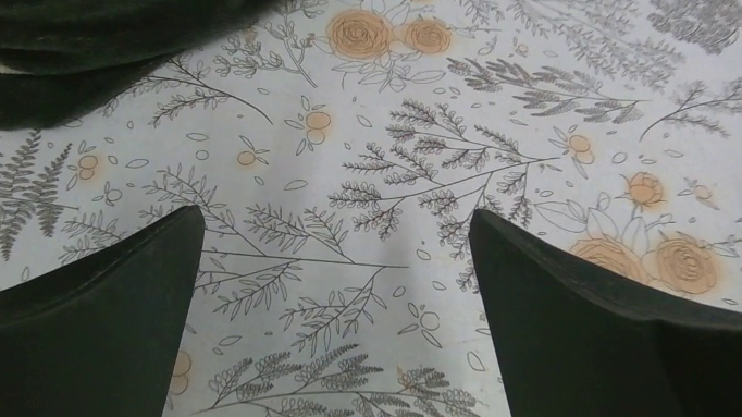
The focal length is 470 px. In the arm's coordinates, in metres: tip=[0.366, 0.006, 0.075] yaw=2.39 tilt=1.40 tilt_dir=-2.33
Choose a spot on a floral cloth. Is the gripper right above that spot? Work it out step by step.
Floral cloth: pixel (538, 69)
Where the gripper would land: (334, 279)
Offset right in the picture ≈ 0.116 m
Offset up in the picture ≈ 0.123 m
Picture right, in the arm's axes = (cos(yaw), sin(yaw)) = (cos(2.39), sin(2.39)) = (-0.731, 0.683)
Picture up, in the arm's axes = (-sin(yaw), cos(yaw)) = (-0.683, -0.731)
Move = offset right * picture right + offset up * picture up = 0.116 * (-0.731, 0.683) + 0.123 * (-0.683, -0.731) = (-0.169, -0.011) m
Goal = tip + move = (0.366, 0.006) + (-0.169, -0.011) = (0.197, -0.005) m
Distance to move = sqrt((-0.169)^2 + (-0.011)^2) = 0.169 m
Lined up (within 0.02 m)? 0.169 >= 0.02, so no
